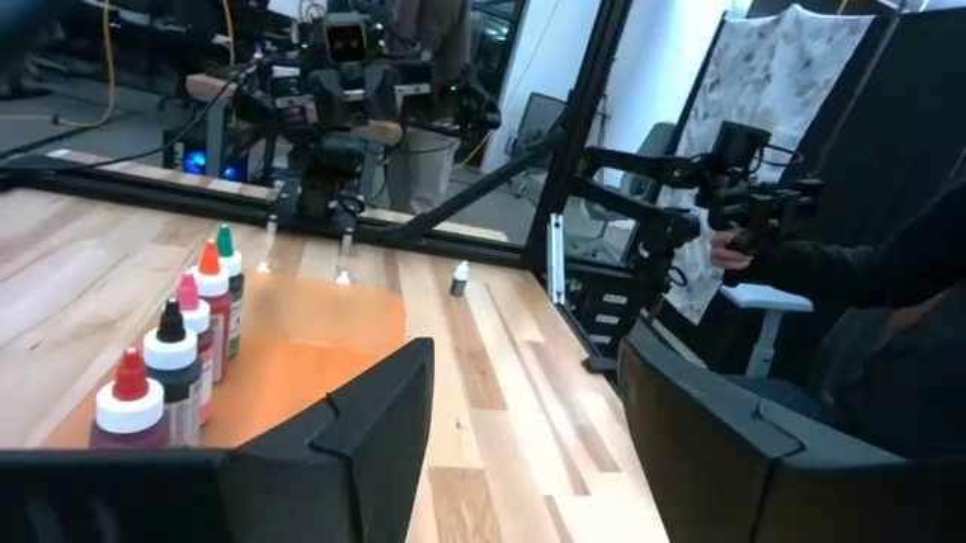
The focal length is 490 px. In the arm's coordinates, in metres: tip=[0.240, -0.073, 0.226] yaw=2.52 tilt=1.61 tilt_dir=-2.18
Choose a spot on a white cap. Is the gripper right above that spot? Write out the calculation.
White cap: pixel (123, 417)
Going straight down, the gripper lands: below the picture
Error right in the picture ≈ -0.157 m
Error up in the picture ≈ 0.102 m
Picture right, in the arm's axes = (cos(yaw), sin(yaw)) = (cos(2.52), sin(2.52)) = (-0.813, 0.582)
Picture up, in the arm's axes = (-sin(yaw), cos(yaw)) = (-0.582, -0.813)
Move = error right × picture right + error up × picture up = -0.157 × (-0.813, 0.582) + 0.102 × (-0.582, -0.813) = (0.068, -0.174) m
Target = tip + move = (0.240, -0.073) + (0.068, -0.174) = (0.308, -0.247) m
Distance to move = √(0.068² + (-0.174)²) = 0.187 m
Lined up (within 0.02 m)? 0.187 ≥ 0.02, so no
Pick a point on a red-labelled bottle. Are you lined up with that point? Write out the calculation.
Red-labelled bottle: pixel (209, 273)
Going straight down, the gripper lands: below the picture
Error right in the picture ≈ -0.195 m
Error up in the picture ≈ 0.244 m
Picture right, in the arm's axes = (cos(yaw), sin(yaw)) = (cos(2.52), sin(2.52)) = (-0.813, 0.582)
Picture up, in the arm's axes = (-sin(yaw), cos(yaw)) = (-0.582, -0.813)
Move = error right × picture right + error up × picture up = -0.195 × (-0.813, 0.582) + 0.244 × (-0.582, -0.813) = (0.017, -0.312) m
Target = tip + move = (0.240, -0.073) + (0.017, -0.312) = (0.257, -0.385) m
Distance to move = √(0.017² + (-0.312)²) = 0.312 m
Lined up (within 0.02 m)? 0.312 ≥ 0.02, so no
